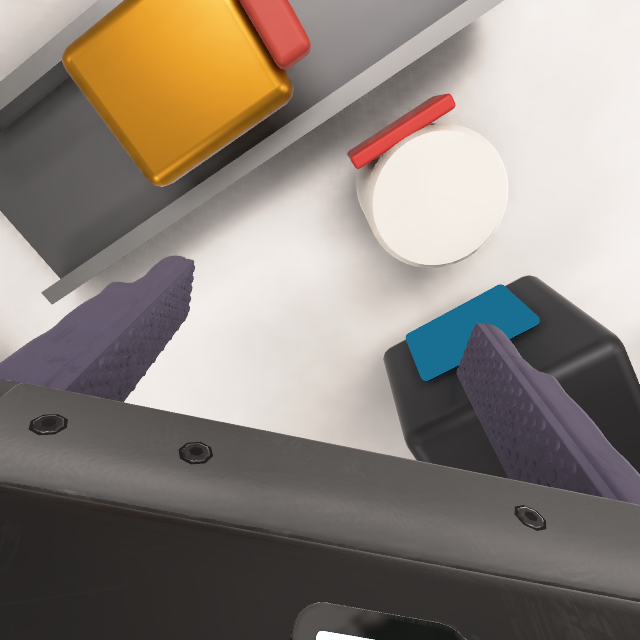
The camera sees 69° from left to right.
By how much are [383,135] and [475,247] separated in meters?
0.08

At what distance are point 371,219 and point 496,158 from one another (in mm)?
70

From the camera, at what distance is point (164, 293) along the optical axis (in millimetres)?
146

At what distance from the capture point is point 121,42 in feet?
0.71

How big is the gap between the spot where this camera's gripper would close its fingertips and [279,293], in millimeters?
173

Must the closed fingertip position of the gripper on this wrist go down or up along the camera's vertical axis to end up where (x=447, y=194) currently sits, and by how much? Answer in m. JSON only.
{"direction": "up", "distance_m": 0.066}

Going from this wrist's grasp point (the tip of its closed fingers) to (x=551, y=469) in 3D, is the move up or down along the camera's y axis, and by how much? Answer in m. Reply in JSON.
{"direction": "down", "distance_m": 0.038}

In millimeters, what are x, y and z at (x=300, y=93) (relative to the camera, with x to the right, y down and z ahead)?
(-12, -136, 281)

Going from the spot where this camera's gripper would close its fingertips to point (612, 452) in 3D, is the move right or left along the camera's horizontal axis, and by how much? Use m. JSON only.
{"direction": "right", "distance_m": 0.067}

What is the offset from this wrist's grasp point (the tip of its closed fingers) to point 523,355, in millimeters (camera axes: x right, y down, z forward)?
(95, 18, 43)

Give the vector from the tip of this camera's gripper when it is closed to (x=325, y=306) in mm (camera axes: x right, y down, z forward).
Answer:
(0, -10, 173)

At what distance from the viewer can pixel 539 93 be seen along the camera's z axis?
0.30 metres

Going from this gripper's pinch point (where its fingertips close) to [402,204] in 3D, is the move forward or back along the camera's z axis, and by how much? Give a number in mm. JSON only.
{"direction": "forward", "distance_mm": 64}

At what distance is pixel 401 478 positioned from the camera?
72mm

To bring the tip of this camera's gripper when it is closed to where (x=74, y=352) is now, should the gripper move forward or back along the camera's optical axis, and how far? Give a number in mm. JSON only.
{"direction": "back", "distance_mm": 84}

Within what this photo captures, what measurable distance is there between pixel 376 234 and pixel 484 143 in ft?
0.23

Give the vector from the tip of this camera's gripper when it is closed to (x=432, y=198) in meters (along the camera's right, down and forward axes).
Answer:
(0.055, -0.064, 0.063)

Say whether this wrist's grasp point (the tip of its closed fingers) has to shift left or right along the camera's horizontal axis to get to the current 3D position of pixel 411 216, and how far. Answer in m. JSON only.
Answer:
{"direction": "right", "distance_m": 0.045}

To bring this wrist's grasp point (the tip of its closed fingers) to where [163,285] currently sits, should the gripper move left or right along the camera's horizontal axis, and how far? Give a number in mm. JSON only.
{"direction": "left", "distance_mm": 54}

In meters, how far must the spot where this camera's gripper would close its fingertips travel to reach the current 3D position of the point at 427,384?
0.09
